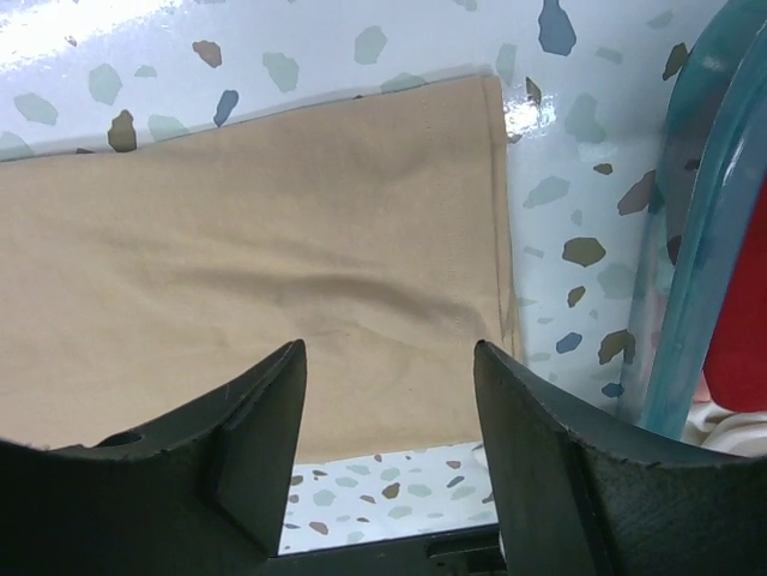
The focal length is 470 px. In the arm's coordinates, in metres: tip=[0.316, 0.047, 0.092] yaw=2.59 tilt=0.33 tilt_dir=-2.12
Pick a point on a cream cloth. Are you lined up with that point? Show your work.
Cream cloth: pixel (342, 227)
Going straight down, the gripper lands at: (390, 238)
Error right in the image ~ -0.023 m
Error up in the image ~ 0.006 m
Image right, in the arm's axes = (cos(yaw), sin(yaw)) = (cos(2.59), sin(2.59)) = (-0.852, 0.524)
Image up, in the arm's axes = (-sin(yaw), cos(yaw)) = (-0.524, -0.852)
Move = error right * image right + error up * image up = -0.023 * (-0.852, 0.524) + 0.006 * (-0.524, -0.852) = (0.016, -0.017) m
Target = tip + move = (0.316, 0.047) + (0.016, -0.017) = (0.332, 0.030) m
Length of the move = sqrt(0.016**2 + (-0.017)**2) = 0.023 m
Lined up (within 0.02 m)? 0.023 >= 0.02, so no
